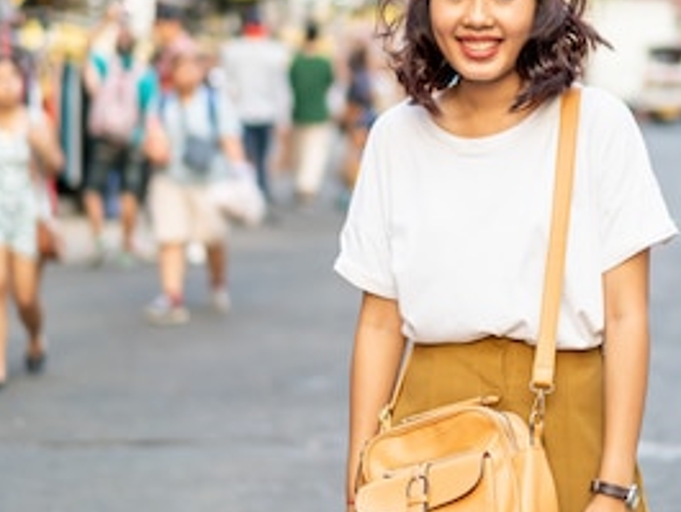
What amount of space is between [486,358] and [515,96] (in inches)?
15.8

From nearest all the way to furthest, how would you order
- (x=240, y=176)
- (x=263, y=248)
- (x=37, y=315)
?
1. (x=37, y=315)
2. (x=240, y=176)
3. (x=263, y=248)

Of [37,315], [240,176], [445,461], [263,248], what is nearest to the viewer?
[445,461]

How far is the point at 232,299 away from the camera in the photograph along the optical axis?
15720 millimetres

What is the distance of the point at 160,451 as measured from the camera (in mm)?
9618

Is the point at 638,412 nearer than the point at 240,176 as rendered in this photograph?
Yes

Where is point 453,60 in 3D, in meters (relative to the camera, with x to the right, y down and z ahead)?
(0.17, -0.29, 3.72)

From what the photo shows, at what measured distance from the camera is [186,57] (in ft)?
47.9

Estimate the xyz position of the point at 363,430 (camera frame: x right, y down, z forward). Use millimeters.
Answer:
(36, 270, 3861)

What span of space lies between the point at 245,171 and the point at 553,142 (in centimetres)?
1094

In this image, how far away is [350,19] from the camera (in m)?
54.2

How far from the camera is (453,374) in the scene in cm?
373

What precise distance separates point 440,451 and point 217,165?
10.9m

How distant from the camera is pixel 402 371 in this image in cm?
390

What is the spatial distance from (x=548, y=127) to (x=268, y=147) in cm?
1966

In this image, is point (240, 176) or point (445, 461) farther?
point (240, 176)

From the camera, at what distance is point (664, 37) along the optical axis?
2456 inches

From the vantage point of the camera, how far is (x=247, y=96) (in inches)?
893

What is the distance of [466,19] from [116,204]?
1953 cm

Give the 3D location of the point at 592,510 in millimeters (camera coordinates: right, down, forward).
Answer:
(371, 376, 3662)

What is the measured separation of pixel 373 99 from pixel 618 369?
2407 centimetres

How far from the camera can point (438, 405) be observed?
3.74 meters

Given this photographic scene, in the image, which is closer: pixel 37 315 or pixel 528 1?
pixel 528 1
